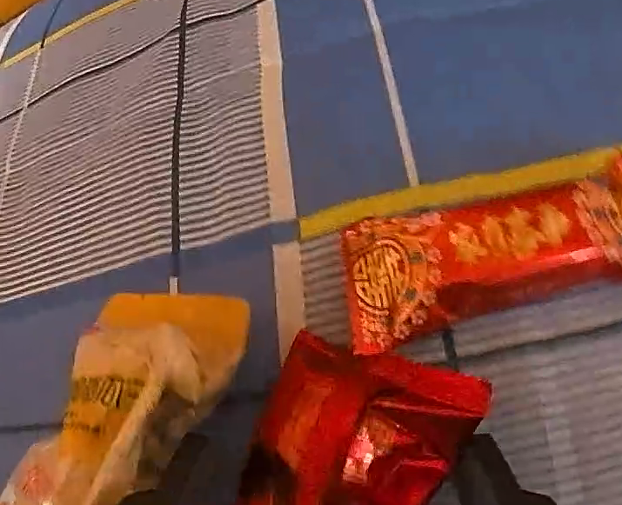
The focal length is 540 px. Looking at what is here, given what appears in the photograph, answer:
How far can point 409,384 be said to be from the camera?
0.354 feet

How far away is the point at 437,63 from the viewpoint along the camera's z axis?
16.3 cm

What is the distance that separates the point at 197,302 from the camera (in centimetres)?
14.3

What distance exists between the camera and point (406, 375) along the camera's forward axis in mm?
109

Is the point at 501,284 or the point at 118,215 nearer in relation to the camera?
the point at 501,284

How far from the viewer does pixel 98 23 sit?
24.2 centimetres

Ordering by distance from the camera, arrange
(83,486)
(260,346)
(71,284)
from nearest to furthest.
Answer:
(83,486) < (260,346) < (71,284)

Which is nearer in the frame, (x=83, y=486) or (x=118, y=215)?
(x=83, y=486)

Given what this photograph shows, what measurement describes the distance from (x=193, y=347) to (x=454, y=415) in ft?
0.201

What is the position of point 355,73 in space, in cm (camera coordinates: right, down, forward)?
(1.4, -6.0, 17.1)

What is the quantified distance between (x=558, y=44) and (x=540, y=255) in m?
0.083

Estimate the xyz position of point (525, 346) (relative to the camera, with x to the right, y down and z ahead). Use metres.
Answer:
(0.052, 0.022, 0.122)

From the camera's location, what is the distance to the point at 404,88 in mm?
163

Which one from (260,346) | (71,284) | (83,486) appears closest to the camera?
(83,486)

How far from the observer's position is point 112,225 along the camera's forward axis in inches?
7.14

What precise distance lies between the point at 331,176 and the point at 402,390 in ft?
0.242

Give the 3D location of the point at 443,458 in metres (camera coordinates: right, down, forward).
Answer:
(0.027, 0.043, 0.103)

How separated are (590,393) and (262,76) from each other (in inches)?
5.79

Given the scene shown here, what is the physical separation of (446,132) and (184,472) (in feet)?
0.380

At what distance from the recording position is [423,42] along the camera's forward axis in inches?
6.62

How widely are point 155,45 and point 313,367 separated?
0.169 m

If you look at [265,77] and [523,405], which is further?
[265,77]

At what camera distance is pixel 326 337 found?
14.0 cm
